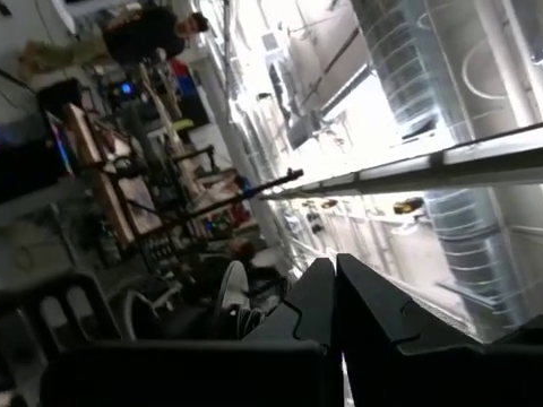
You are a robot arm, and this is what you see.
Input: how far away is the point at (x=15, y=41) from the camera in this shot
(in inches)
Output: It's 138.8 in away.
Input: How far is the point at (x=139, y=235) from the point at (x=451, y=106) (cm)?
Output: Roughly 214.0 cm in a straight line.
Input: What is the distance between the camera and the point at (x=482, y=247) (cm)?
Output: Looks like 246.2 cm.
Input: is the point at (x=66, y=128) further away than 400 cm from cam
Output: no
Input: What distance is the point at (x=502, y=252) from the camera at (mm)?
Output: Maybe 2456 mm.
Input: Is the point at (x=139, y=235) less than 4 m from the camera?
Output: yes
